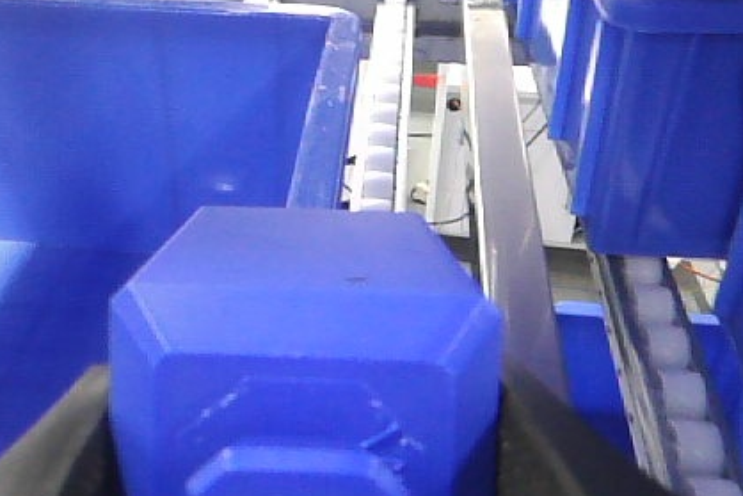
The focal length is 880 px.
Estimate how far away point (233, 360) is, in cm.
8.6
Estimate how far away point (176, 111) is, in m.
0.514
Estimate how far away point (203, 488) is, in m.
0.087
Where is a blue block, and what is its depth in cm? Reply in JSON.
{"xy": [306, 356], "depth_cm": 8.6}
